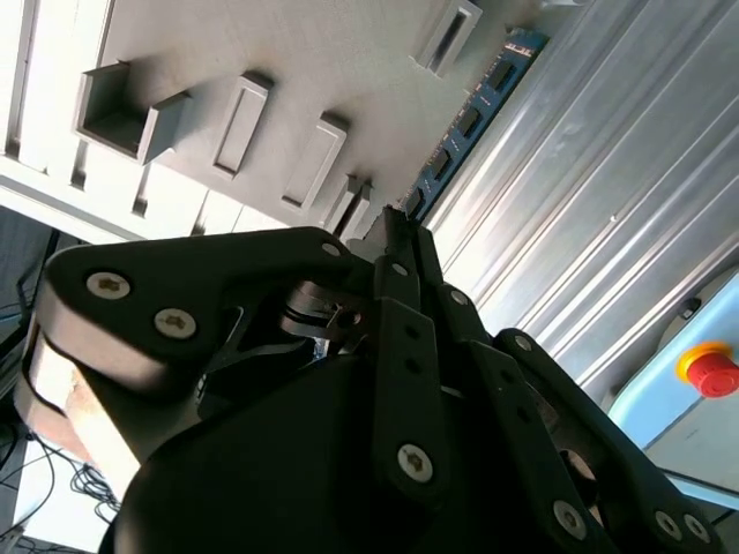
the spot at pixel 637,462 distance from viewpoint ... 9.4cm
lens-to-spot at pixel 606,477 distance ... 9.3cm
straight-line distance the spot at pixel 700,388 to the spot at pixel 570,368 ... 8.9cm
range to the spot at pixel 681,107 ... 26.1cm
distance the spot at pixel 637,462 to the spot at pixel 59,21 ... 31.8cm
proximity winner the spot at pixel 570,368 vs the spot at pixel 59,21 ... the spot at pixel 59,21
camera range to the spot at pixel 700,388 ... 29.5cm
